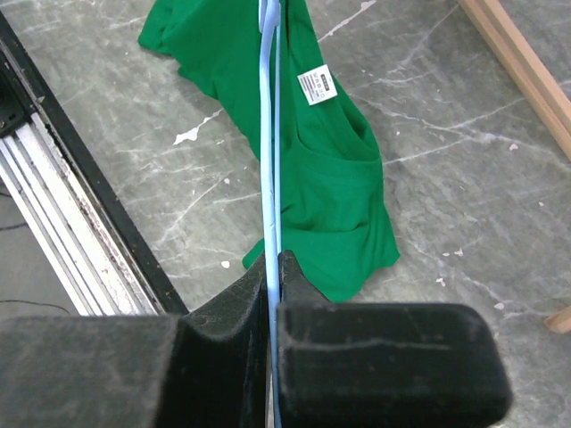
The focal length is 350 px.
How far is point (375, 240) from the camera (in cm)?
39.2
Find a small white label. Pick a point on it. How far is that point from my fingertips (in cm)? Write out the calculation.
Where the fingertips would meet: at (284, 251), depth ≈ 14.9 cm
Small white label: at (318, 85), depth ≈ 34.5 cm
Ahead = object depth - fingertip depth = 34.5 - 14.9 = 19.6 cm
Right of the fingertips ≈ 2.9 cm
Down from the fingertips ≈ -14.1 cm
Straight-line distance = √(ahead² + right² + down²) = √(19.6² + 2.9² + (-14.1)²) = 24.3 cm
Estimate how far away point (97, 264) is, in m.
0.459
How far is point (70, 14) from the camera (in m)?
0.496
